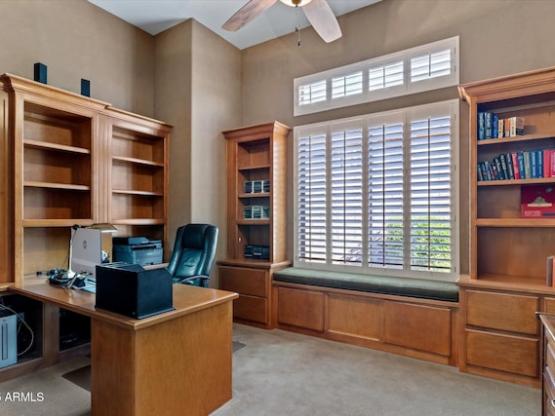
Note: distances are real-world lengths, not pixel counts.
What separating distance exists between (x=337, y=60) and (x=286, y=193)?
69.8 inches

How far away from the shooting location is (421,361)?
2988mm

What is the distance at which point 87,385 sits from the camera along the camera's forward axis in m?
2.66

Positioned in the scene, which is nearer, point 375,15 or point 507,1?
point 507,1

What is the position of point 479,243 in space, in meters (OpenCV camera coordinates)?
(1.96, 0.34, 3.13)

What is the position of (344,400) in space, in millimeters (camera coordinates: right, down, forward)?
(493, 1409, 2386)

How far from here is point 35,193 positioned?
10.9ft

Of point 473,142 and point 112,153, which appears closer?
point 473,142

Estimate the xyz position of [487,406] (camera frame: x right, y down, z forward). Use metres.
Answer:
(1.48, 1.40, 2.28)

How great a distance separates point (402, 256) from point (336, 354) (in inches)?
47.3

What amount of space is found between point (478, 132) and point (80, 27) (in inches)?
168

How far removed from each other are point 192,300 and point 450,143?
9.16ft

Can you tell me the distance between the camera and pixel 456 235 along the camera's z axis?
319 cm

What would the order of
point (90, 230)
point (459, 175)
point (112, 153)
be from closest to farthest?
1. point (90, 230)
2. point (459, 175)
3. point (112, 153)

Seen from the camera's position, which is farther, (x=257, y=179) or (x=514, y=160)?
(x=257, y=179)

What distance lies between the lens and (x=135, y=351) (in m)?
1.82

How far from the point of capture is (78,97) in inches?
129

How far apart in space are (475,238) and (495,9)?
2209 mm

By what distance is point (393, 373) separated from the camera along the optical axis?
9.11 feet

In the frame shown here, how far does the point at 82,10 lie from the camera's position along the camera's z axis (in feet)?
12.2

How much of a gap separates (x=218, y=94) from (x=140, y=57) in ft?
3.53

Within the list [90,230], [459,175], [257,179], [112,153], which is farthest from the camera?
[257,179]

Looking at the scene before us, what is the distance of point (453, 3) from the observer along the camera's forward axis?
331 cm
